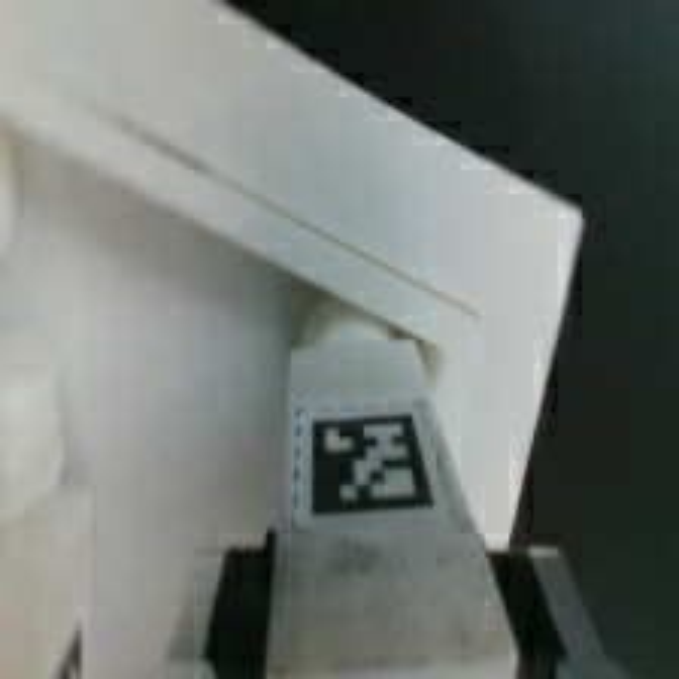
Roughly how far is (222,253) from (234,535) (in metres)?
0.051

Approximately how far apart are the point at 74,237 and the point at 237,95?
0.062m

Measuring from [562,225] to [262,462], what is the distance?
3.66 inches

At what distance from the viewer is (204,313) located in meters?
0.142

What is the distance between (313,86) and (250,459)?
7.1cm

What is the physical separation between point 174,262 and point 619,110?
13.2 cm

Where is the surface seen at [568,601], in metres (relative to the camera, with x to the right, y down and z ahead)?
(0.035, 0.024, 0.075)

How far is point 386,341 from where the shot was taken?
0.118m

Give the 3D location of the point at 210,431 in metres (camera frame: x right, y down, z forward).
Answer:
(-0.041, 0.017, 0.147)

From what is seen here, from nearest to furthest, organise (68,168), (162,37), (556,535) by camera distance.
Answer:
(162,37) < (68,168) < (556,535)

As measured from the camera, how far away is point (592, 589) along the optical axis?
6.44 inches

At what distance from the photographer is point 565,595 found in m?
0.076

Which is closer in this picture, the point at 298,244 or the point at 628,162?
the point at 298,244

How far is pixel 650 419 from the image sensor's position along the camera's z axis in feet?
0.509

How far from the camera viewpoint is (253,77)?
10.8 cm

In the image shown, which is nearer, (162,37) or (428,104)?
(162,37)

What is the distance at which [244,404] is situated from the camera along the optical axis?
14.6 cm

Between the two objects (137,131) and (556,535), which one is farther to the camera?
(556,535)

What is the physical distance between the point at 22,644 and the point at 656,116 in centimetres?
19.2

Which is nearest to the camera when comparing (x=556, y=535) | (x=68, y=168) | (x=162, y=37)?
(x=162, y=37)

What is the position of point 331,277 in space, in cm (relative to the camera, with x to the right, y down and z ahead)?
(-0.3, -0.8, 11.6)

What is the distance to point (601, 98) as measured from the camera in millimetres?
139

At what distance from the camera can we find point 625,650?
16.7 centimetres
